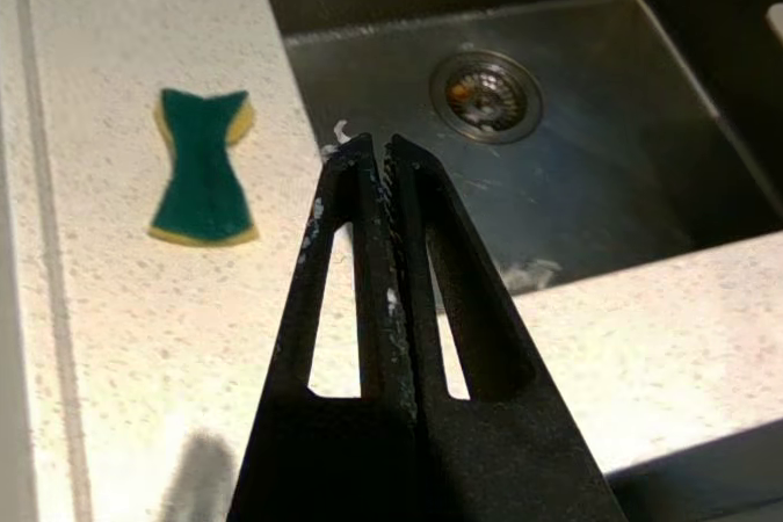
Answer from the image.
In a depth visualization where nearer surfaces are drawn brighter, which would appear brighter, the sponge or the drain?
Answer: the sponge
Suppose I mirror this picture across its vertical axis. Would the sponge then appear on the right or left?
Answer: right
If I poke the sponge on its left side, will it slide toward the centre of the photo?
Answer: yes
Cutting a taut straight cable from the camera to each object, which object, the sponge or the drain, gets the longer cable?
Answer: the drain
